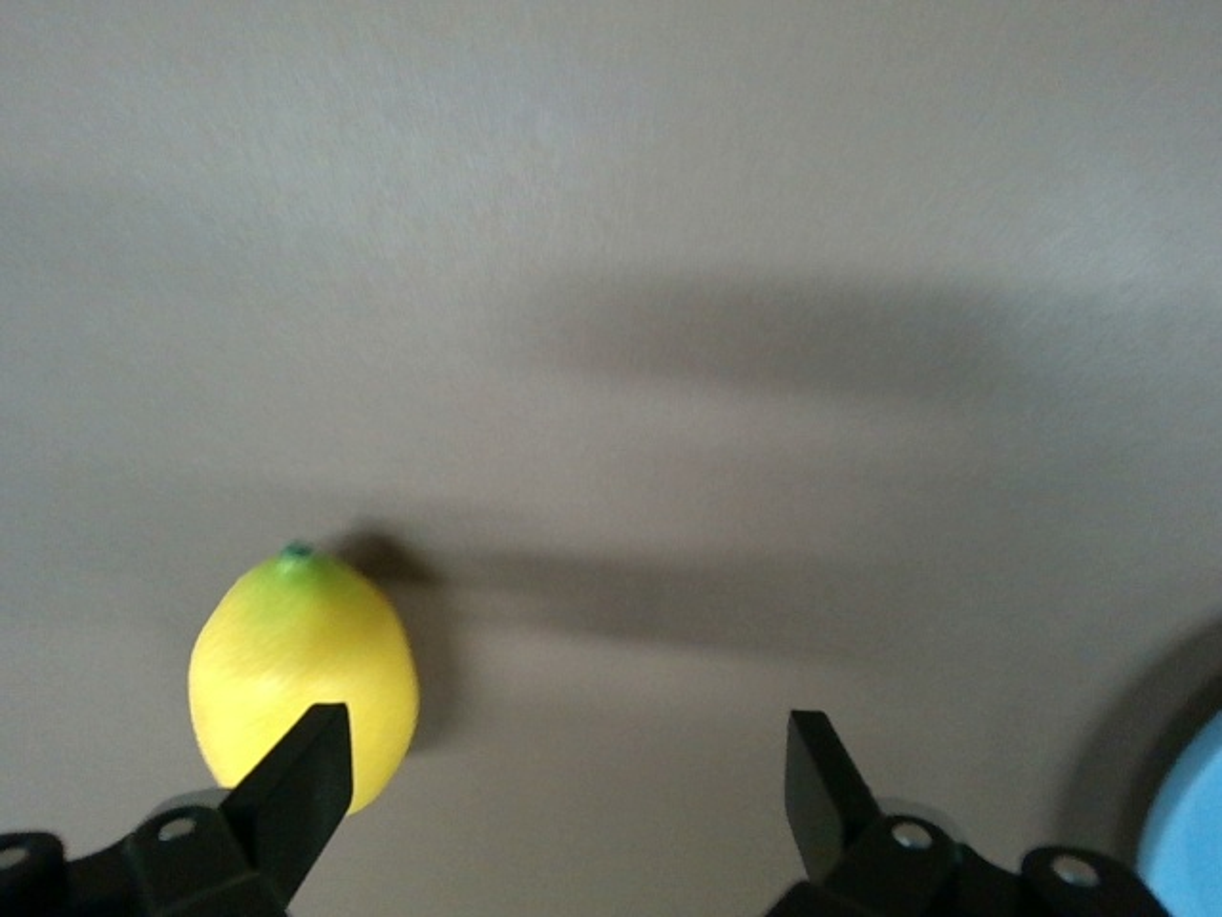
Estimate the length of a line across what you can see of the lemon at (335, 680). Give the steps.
Real span ≈ 6.8 cm
Edge pixels: (192, 650), (417, 697)
Span in pixels = √((417 - 192)² + (697 - 650)²) = 230 px
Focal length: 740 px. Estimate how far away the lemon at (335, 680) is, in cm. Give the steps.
Distance = focal length · real span / span in pixels = 740 · 6.8 / 230 = 21.9 cm
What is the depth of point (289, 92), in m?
0.21
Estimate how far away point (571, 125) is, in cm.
21.5
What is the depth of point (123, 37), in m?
0.21
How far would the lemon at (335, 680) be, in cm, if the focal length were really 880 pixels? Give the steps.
Distance = focal length · real span / span in pixels = 880 · 6.8 / 230 = 26.0 cm
